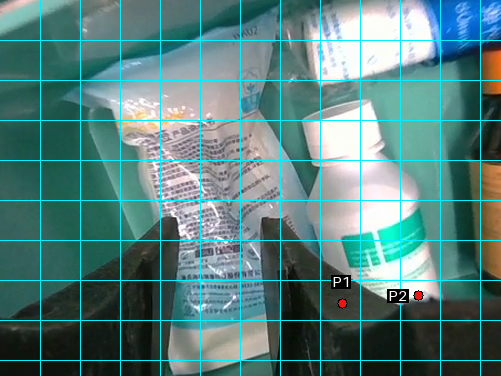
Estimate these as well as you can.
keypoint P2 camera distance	6.7 inches.
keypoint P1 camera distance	3.0 inches.
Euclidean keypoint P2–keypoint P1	4.3 inches.
